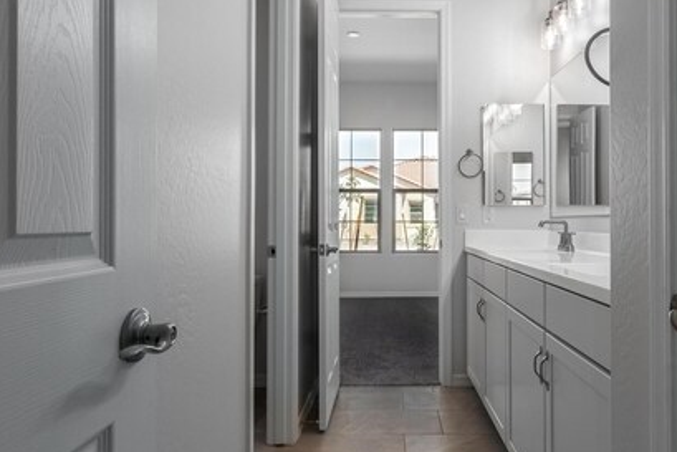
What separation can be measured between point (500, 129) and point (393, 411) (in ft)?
5.69

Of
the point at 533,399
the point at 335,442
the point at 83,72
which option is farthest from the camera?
the point at 335,442

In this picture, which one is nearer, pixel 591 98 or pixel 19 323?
pixel 19 323

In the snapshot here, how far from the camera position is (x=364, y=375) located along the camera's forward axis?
353cm

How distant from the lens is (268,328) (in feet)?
8.13

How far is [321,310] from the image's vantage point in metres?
2.57

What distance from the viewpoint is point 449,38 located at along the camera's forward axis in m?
3.17

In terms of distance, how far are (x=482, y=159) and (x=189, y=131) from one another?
2.27 metres

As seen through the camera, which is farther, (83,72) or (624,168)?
(624,168)

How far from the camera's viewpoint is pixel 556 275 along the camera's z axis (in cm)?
144

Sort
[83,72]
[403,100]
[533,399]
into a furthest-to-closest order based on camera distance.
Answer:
[403,100]
[533,399]
[83,72]

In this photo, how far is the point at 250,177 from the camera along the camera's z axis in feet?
5.53

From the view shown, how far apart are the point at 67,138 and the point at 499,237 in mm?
2834

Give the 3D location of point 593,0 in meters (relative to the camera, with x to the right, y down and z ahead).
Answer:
(1.24, -1.10, 2.42)

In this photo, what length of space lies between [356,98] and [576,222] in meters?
4.97

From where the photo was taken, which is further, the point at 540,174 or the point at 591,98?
the point at 540,174

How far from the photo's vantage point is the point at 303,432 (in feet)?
8.46

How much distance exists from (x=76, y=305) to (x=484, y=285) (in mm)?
2321

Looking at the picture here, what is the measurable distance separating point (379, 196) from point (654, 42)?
645cm

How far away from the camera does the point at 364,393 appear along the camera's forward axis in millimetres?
3147

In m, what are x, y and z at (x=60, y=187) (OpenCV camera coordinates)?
(-0.27, -0.04, 0.57)

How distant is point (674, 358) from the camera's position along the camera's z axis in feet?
2.63

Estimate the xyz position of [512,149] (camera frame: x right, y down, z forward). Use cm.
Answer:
(106, -46, 311)
